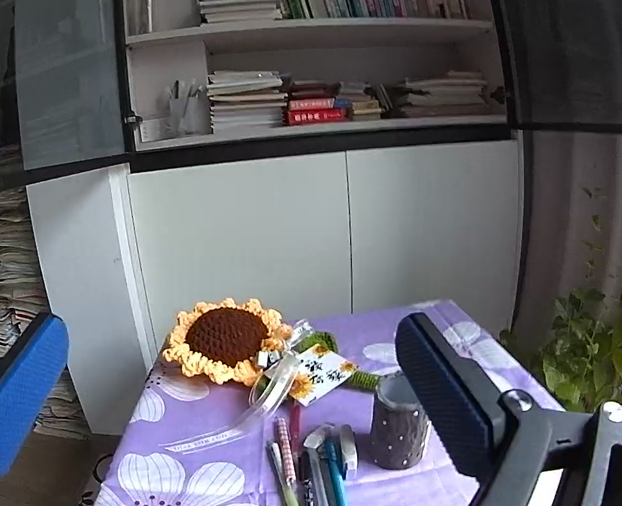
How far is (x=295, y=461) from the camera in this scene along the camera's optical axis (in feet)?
1.35

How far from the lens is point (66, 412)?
1.00 metres

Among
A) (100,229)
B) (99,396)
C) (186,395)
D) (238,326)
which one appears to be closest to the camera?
(186,395)

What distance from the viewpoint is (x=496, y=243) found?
1.04m

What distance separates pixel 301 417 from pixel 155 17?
933 mm

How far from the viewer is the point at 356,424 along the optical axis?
480mm

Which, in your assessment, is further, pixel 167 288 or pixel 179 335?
pixel 167 288

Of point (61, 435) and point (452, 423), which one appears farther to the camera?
point (61, 435)

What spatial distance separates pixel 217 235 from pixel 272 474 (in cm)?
61.3

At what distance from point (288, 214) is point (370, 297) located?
1.019ft

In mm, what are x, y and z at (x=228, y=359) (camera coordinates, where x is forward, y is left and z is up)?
(567, 119, -162)

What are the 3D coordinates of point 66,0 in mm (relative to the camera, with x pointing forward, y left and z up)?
(501, 429, 455)

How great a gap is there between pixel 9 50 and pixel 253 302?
58.0 centimetres

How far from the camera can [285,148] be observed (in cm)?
88.5

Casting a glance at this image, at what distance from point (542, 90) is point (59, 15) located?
1097 millimetres

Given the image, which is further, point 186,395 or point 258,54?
point 258,54

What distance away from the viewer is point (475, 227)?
1.01 metres

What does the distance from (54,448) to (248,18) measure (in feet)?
4.62

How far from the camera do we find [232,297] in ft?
3.12

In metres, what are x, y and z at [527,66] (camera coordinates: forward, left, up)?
(0.851, -0.607, 0.461)

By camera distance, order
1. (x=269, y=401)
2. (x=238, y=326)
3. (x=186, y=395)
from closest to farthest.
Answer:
(x=269, y=401) < (x=186, y=395) < (x=238, y=326)

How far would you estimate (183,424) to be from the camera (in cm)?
47.6

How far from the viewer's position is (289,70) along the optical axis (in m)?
1.10
